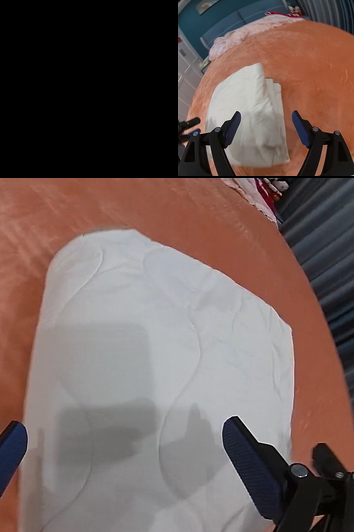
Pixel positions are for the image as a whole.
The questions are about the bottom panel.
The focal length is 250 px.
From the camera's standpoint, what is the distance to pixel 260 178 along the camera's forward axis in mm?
1501

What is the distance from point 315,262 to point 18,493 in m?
1.921

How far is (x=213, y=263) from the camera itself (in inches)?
19.24

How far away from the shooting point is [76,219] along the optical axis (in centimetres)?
30.7

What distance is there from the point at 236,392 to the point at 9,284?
0.246m

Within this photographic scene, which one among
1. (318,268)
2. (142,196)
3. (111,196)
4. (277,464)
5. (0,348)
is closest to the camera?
(277,464)

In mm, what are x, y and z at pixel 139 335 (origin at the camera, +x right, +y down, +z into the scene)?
(-26, -13, 168)

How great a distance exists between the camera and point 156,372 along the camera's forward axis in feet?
0.536

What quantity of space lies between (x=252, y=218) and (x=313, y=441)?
957 mm

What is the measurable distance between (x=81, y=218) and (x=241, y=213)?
821 mm

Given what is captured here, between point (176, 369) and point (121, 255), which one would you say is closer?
point (176, 369)

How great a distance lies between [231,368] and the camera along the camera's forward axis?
7.93 inches

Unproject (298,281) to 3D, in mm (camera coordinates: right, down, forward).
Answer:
(544, -308, 959)

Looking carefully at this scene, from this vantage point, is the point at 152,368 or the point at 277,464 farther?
the point at 152,368

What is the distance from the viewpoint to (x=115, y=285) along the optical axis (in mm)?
180

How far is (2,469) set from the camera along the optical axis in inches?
2.72

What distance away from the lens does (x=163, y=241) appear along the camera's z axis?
0.411 meters

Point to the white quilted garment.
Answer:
[155, 392]
